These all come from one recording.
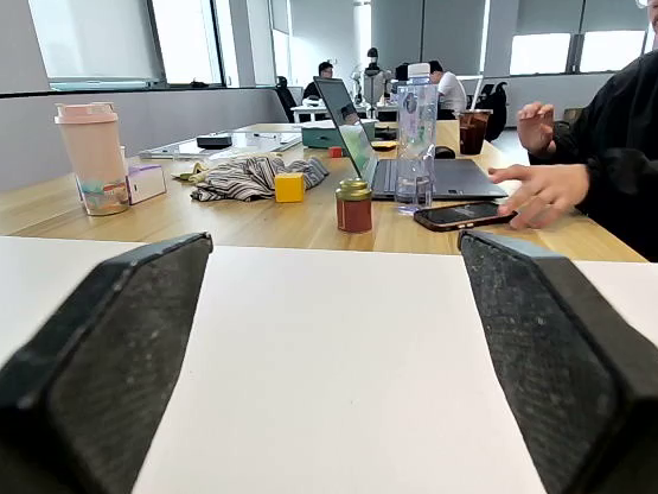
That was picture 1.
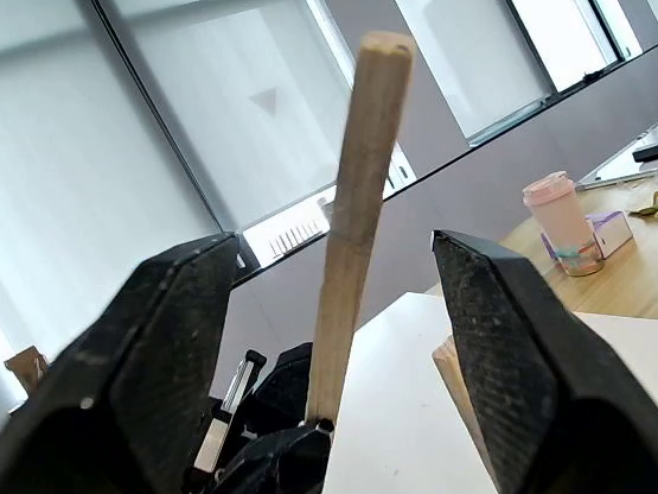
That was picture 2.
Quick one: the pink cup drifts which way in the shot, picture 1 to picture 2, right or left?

Right.

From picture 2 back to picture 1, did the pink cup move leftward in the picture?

Yes.

